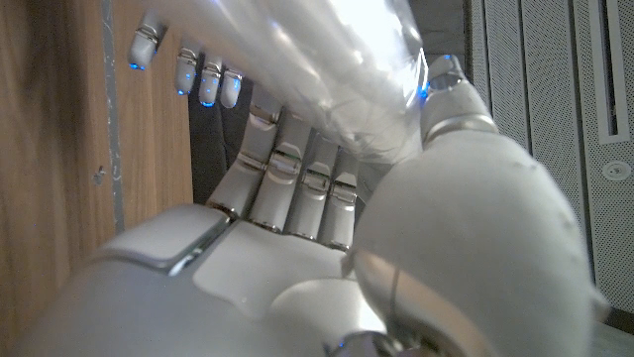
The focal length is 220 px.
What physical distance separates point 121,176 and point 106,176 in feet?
0.080

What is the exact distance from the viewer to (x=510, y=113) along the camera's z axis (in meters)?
1.072

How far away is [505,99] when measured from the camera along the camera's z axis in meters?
1.076

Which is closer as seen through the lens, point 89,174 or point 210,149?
point 89,174

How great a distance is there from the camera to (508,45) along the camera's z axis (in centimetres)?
108.4

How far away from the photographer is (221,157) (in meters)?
0.551

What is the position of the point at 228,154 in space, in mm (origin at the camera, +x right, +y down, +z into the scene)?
(-233, -75, 554)

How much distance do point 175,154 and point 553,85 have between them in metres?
1.507

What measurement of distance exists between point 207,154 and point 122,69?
9.85 inches

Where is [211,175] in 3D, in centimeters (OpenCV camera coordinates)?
(-27.1, -2.6, 54.6)

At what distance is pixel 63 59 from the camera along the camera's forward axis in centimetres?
22.1

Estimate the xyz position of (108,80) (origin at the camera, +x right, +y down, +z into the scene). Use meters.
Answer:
(-0.269, -0.123, 0.279)

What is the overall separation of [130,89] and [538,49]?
155.4cm

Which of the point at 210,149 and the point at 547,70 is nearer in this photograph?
the point at 210,149

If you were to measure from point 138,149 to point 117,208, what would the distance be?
93 millimetres

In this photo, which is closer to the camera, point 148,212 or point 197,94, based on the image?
point 148,212

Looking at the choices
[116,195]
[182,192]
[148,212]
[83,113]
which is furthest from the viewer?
[182,192]

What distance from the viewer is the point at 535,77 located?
3.380 feet

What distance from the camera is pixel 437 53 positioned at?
699 millimetres

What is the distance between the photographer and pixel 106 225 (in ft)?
0.863

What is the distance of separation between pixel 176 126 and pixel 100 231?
27.8 cm

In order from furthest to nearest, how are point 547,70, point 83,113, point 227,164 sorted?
point 547,70, point 227,164, point 83,113

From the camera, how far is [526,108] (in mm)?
1059
